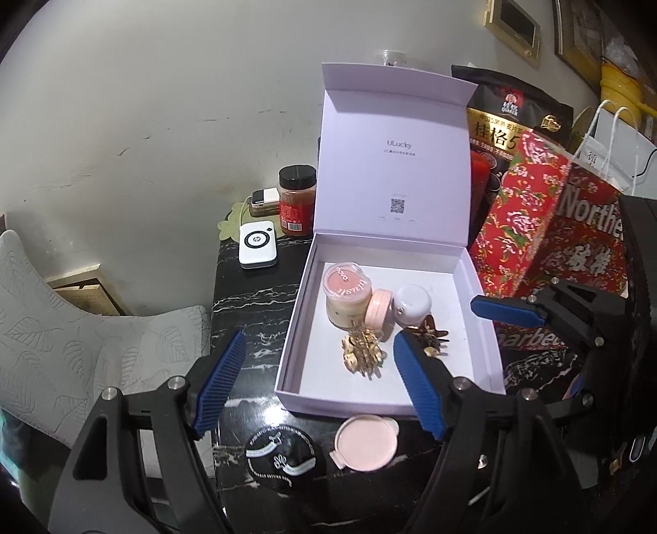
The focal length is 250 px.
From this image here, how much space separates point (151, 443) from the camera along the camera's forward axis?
1.205 feet

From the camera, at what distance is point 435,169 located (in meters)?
0.310

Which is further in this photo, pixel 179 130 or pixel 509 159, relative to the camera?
pixel 179 130

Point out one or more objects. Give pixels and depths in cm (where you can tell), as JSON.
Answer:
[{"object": "grey cushion", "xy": [82, 329]}, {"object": "open lilac box", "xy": [485, 329], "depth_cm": 24.1}, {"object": "pink round compact", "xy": [366, 443], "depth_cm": 18.8}, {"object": "gold hair clip", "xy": [364, 355], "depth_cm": 25.2}, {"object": "red spice jar", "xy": [297, 199], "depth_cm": 37.8}, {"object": "brown hair clip", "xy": [431, 339], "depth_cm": 24.8}]

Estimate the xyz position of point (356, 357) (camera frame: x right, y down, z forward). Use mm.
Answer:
(38, 100, 253)

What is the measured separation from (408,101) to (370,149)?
4.11 inches

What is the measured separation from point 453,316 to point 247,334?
10.70 inches

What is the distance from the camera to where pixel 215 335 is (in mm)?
295

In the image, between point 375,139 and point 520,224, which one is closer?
point 520,224

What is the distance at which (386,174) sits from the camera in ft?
1.055

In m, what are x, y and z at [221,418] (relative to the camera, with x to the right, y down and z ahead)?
(-0.105, 0.166, 0.218)

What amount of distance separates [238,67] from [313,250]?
1.170 feet

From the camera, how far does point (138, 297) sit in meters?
0.630

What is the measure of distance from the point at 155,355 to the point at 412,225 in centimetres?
67.6

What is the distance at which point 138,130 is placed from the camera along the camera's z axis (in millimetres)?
350

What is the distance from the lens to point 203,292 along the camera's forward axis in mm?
669

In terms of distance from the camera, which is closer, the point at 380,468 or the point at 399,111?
the point at 380,468

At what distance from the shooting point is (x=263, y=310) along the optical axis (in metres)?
0.324
